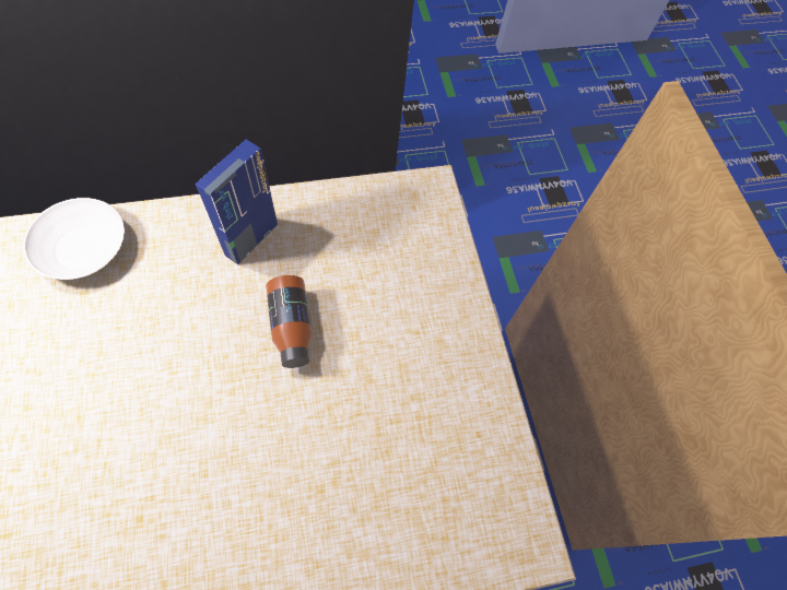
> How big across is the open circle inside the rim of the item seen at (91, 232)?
105 mm.
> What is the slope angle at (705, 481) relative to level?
90 degrees.
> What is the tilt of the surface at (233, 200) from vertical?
0 degrees.
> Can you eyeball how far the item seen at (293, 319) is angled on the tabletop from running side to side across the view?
79 degrees.
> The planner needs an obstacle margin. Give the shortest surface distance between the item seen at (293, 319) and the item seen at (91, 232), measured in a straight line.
175 mm.
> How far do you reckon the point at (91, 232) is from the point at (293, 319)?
287 mm.
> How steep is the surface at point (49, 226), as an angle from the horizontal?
45 degrees.
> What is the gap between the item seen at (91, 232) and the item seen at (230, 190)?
111 mm.
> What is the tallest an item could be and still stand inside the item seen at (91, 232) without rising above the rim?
24 mm.
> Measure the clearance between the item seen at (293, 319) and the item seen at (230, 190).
57 mm.
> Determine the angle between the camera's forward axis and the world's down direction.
26 degrees.
